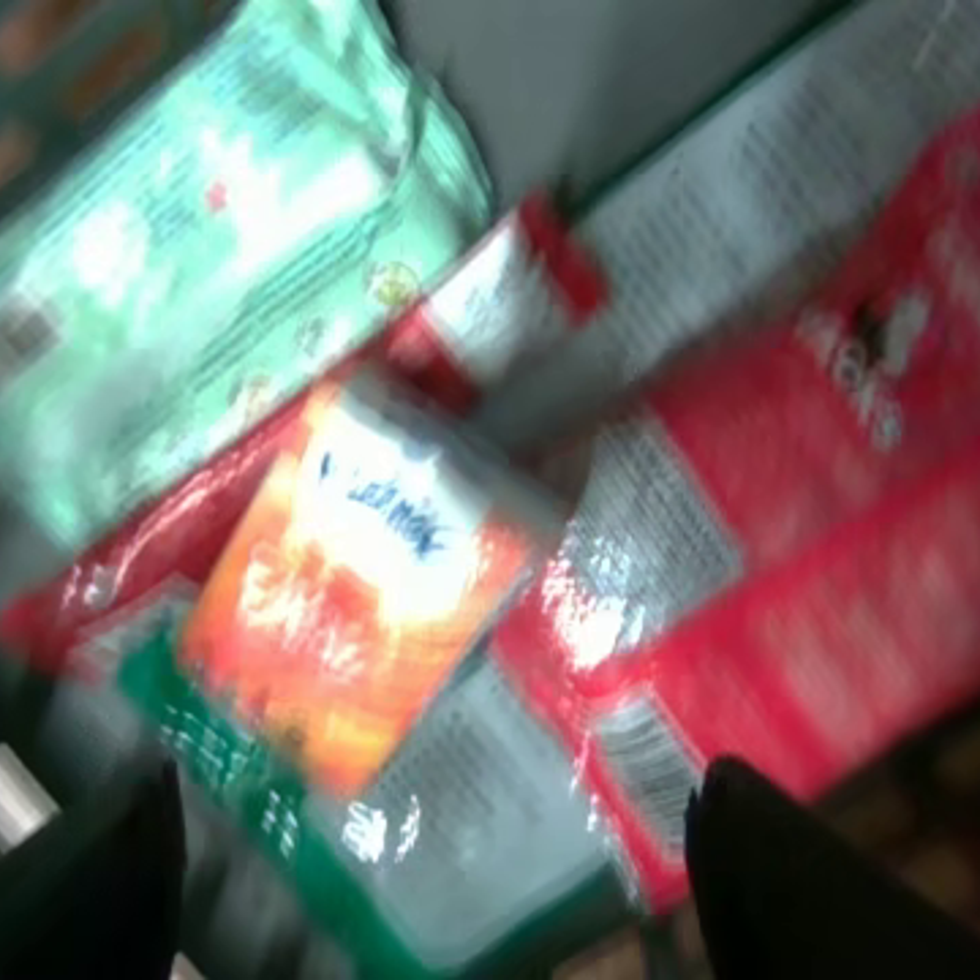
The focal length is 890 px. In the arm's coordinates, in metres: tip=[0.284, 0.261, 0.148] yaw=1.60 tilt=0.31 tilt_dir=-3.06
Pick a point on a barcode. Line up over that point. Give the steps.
Barcode: at (649, 760)
Going straight down, the gripper lands at: (429, 626)
Gap right in the picture ≈ 0.046 m
Gap up in the picture ≈ -0.035 m
Picture right, in the arm's axes = (cos(yaw), sin(yaw)) = (cos(1.60), sin(1.60)) = (-0.029, 1.000)
Picture up, in the arm's axes = (-sin(yaw), cos(yaw)) = (-1.000, -0.029)
Move = gap right · picture right + gap up · picture up = 0.046 · (-0.029, 1.000) + (-0.035) · (-1.000, -0.029) = (0.034, 0.047) m
Target = tip + move = (0.284, 0.261) + (0.034, 0.047) = (0.318, 0.308) m
Length of the move = √(0.034² + 0.047²) = 0.058 m
Already lined up (within 0.02 m)? 0.058 ≥ 0.02, so no
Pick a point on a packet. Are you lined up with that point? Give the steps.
Packet: at (262, 213)
Going straight down, the gripper lands at: (429, 626)
Gap right in the picture ≈ -0.037 m
Gap up in the picture ≈ 0.077 m
Picture right, in the arm's axes = (cos(yaw), sin(yaw)) = (cos(1.60), sin(1.60)) = (-0.029, 1.000)
Picture up, in the arm's axes = (-sin(yaw), cos(yaw)) = (-1.000, -0.029)
Move = gap right · picture right + gap up · picture up = -0.037 · (-0.029, 1.000) + 0.077 · (-1.000, -0.029) = (-0.076, -0.039) m
Target = tip + move = (0.284, 0.261) + (-0.076, -0.039) = (0.208, 0.222) m
Length of the move = √((-0.076)² + (-0.039)²) = 0.085 m
Lined up (within 0.02 m)? 0.085 ≥ 0.02, so no
